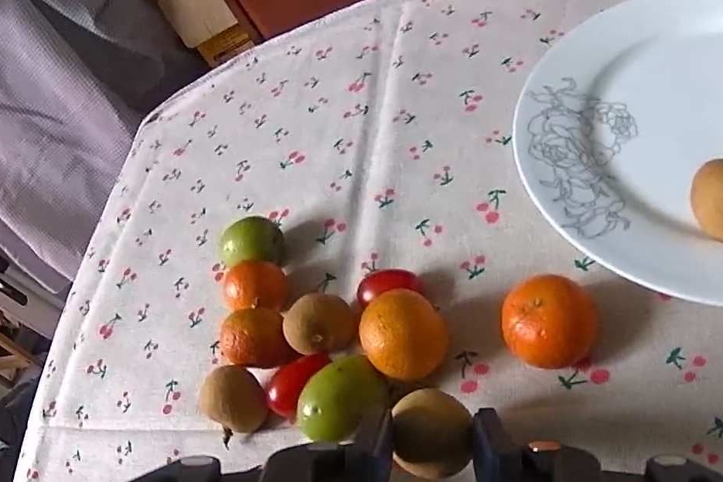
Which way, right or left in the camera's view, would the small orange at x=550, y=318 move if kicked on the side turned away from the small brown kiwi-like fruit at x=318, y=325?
left
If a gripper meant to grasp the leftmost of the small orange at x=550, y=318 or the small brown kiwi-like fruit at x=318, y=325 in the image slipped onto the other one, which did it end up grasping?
the small orange
